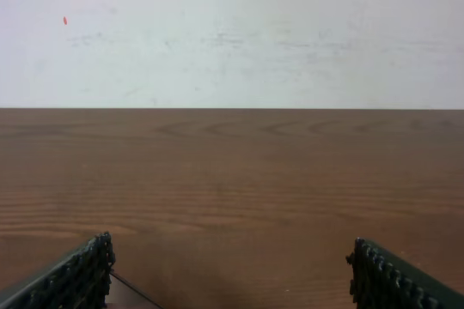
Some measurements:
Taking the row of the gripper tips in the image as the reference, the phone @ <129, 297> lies below it.
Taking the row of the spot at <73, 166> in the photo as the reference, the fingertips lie below it.
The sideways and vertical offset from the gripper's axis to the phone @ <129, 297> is 98 millimetres to the left and 152 millimetres down.
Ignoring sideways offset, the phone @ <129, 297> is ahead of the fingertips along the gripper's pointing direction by 96 millimetres.
